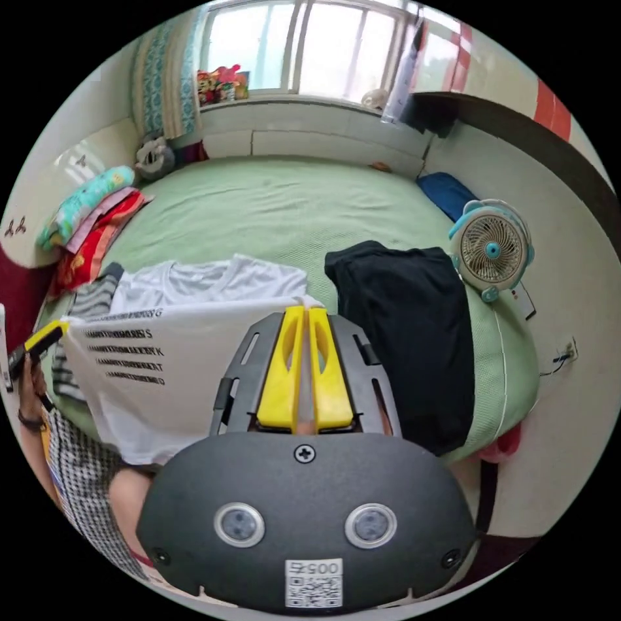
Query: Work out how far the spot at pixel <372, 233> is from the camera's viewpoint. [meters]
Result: 0.522 m
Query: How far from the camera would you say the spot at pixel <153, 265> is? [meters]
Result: 0.390 m
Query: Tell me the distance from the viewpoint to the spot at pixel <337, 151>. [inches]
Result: 38.8 in
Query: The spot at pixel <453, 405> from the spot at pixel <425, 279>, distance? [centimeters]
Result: 21.2 cm
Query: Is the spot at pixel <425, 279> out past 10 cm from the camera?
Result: yes
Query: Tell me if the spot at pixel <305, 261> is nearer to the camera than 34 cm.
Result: no
